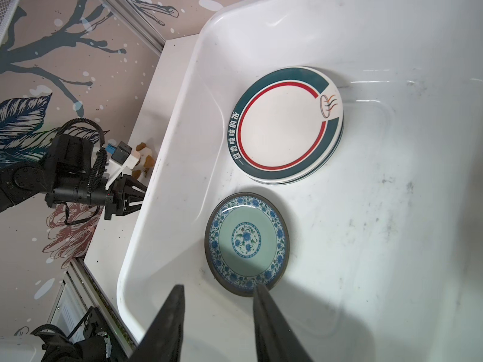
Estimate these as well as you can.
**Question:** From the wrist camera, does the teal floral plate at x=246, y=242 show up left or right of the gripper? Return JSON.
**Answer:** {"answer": "right"}

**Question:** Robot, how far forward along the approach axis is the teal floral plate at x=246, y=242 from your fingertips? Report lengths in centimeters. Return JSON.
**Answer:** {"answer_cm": 19.7}

